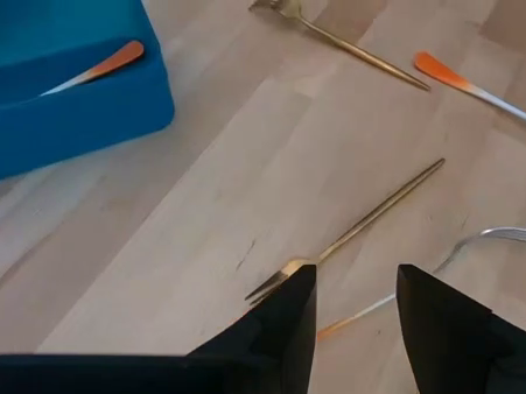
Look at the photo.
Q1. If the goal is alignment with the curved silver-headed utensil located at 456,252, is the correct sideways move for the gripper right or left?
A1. Right

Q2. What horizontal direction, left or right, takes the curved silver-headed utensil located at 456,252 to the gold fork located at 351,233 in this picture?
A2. Left

